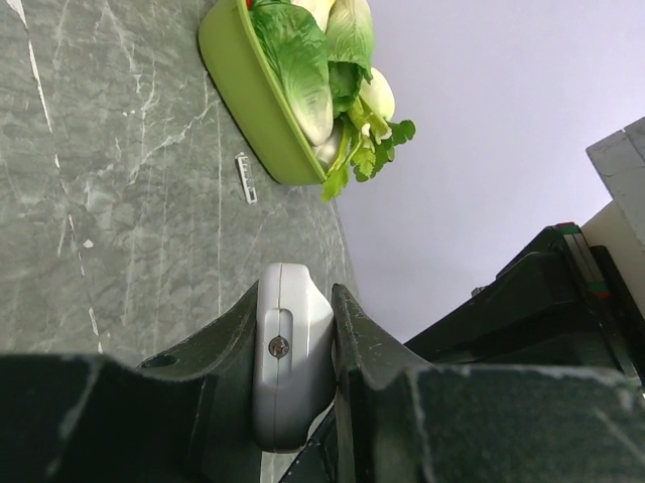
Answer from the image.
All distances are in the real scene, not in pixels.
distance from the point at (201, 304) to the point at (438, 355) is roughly 9.5 in
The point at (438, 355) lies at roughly 6.6 in from the camera.
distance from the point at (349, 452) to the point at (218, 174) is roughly 15.4 in
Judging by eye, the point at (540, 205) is 28.4 in from the camera.
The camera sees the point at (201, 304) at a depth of 13.8 in.
